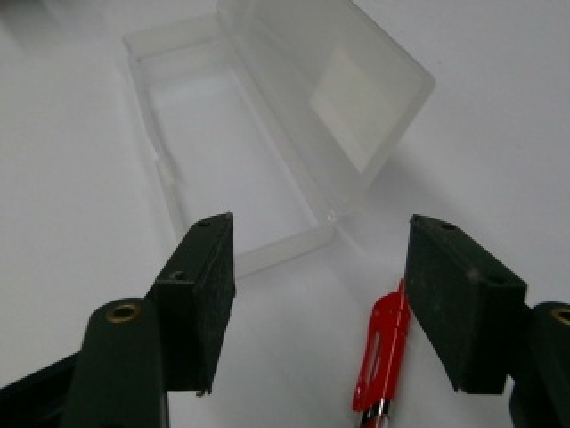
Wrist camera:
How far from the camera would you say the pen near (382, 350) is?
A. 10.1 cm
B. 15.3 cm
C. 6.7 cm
B
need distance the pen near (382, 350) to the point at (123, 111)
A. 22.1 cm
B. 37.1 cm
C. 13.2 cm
A
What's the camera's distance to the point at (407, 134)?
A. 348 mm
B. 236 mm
B
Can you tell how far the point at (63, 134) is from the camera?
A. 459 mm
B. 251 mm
B
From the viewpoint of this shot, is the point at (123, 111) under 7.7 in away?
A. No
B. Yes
A
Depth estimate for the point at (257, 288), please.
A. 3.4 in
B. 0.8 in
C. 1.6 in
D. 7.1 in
D
